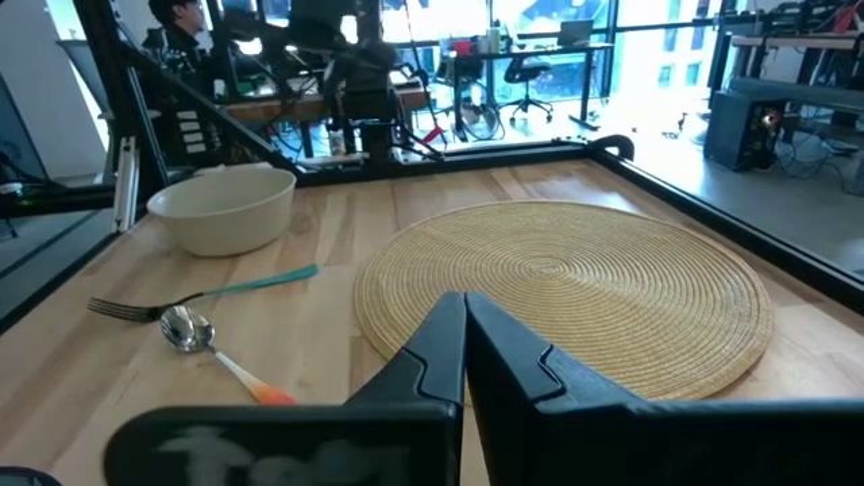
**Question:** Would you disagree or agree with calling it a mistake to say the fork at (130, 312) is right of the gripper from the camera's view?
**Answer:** Agree.

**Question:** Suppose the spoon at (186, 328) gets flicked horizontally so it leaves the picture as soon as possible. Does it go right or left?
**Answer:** Left.

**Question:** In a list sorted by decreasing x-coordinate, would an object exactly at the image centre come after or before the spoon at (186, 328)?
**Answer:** Before.

